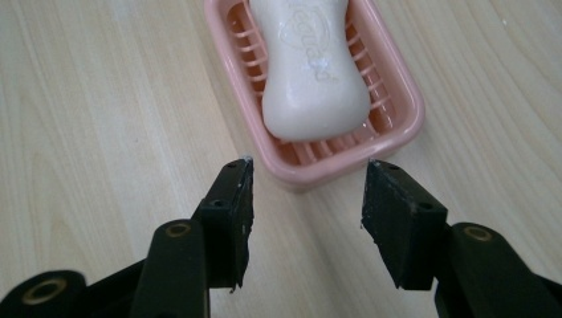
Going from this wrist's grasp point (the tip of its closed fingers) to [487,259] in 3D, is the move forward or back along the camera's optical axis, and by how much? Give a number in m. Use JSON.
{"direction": "back", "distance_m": 0.054}

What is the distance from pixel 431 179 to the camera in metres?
0.164

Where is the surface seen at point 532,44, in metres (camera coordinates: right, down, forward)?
(0.156, -0.071, 0.177)

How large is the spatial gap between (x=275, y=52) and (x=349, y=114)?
4.5 cm

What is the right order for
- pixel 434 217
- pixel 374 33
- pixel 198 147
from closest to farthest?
pixel 434 217
pixel 374 33
pixel 198 147

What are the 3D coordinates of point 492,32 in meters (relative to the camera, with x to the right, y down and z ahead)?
(0.133, -0.079, 0.180)

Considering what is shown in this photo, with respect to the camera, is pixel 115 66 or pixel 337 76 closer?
pixel 337 76

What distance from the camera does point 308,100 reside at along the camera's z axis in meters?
0.126

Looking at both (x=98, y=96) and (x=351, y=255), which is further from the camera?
(x=98, y=96)

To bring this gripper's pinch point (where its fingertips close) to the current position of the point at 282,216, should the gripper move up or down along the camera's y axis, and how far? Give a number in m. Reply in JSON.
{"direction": "down", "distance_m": 0.026}

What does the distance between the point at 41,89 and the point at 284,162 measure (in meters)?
0.170

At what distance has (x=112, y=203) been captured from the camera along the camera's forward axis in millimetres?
168

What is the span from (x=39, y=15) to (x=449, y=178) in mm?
284

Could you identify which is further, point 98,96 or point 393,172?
point 98,96

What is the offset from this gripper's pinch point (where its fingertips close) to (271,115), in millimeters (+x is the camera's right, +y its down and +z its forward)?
(-13, -26, 21)

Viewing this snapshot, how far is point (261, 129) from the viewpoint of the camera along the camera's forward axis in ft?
0.458

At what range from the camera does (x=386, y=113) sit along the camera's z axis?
15.5 cm

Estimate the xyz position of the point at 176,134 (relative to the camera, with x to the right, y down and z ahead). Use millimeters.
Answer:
(-63, -15, 175)

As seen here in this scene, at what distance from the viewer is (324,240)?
0.160 m

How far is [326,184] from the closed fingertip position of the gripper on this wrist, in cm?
5.7

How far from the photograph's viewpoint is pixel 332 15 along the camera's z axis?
0.432ft

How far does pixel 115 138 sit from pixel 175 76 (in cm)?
5.3

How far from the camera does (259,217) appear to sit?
0.164 metres

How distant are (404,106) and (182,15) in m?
0.152

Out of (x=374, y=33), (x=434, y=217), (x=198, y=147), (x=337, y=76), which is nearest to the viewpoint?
(x=434, y=217)

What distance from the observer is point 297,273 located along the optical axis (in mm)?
157

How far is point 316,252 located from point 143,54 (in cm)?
16.3
